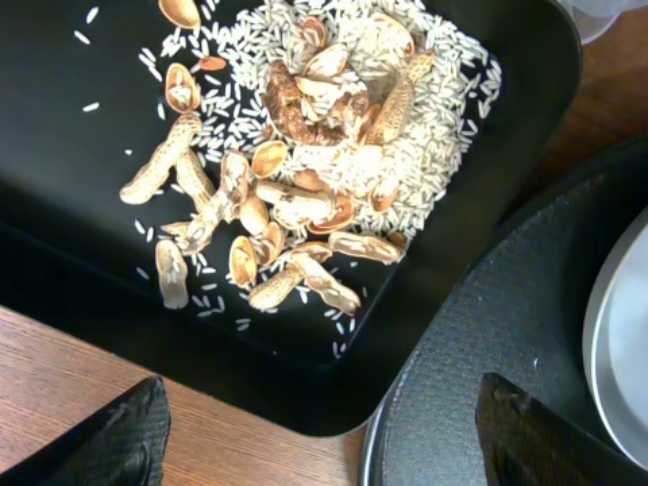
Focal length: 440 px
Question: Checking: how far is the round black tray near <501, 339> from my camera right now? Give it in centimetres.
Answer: approximately 22.2 cm

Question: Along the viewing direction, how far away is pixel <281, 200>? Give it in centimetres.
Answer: approximately 19.0 cm

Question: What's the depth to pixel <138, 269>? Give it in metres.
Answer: approximately 0.198 m

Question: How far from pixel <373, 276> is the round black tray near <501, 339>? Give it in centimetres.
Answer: approximately 7.6 cm

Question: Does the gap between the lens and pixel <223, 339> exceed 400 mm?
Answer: no

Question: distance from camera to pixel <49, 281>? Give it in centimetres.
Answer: approximately 18.1 cm

